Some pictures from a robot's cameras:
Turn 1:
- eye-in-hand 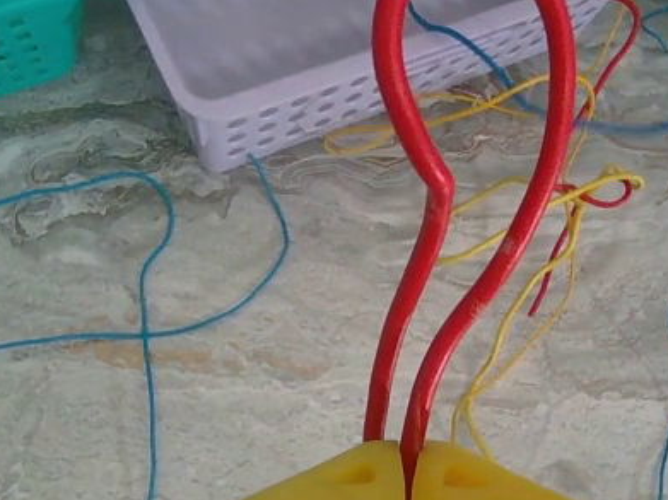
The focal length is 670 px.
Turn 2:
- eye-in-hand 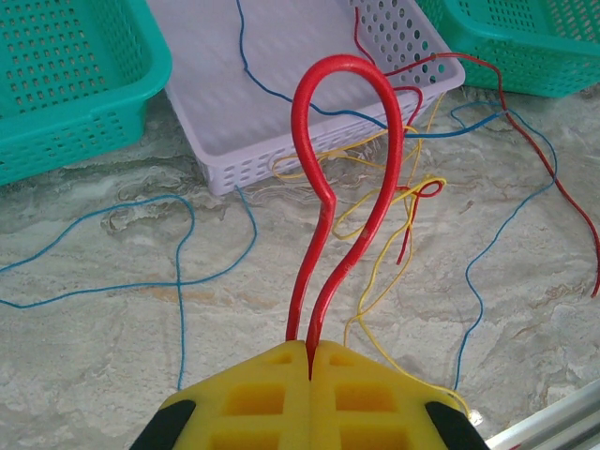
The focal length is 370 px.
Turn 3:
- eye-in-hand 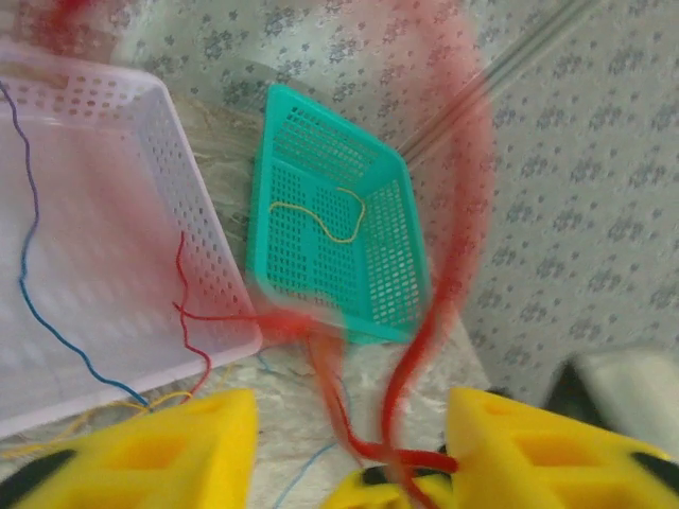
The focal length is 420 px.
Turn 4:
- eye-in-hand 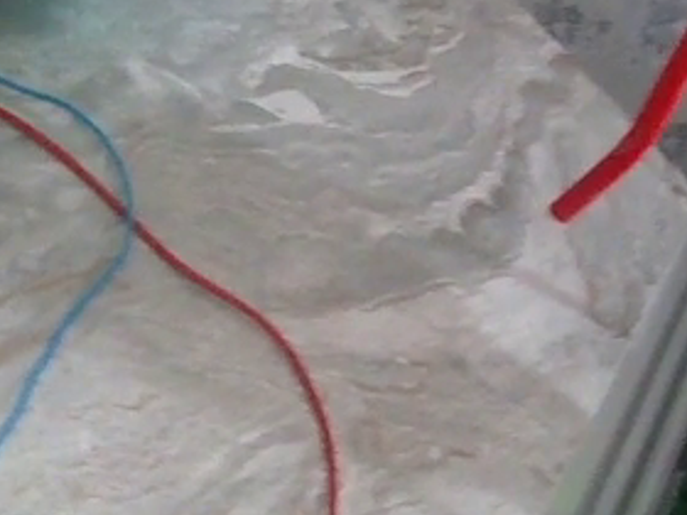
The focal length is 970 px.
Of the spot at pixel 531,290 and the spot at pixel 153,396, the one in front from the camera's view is the spot at pixel 153,396.
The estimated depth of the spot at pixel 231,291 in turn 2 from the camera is 31 centimetres.
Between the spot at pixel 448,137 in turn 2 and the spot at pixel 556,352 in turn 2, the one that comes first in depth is the spot at pixel 556,352 in turn 2.
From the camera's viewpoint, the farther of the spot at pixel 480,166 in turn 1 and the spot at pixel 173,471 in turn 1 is the spot at pixel 480,166 in turn 1.
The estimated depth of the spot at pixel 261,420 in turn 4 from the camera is 35 centimetres.
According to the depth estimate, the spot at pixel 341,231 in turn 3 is 67 centimetres from the camera.
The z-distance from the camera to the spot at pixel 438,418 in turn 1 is 31 centimetres.
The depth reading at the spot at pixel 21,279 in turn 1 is 31 centimetres.
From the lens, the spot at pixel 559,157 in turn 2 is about 43 centimetres away.
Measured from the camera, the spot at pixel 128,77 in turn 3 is 45 centimetres away.
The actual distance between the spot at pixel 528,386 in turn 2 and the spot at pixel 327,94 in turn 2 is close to 34 centimetres.
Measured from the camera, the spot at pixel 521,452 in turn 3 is 6 centimetres away.
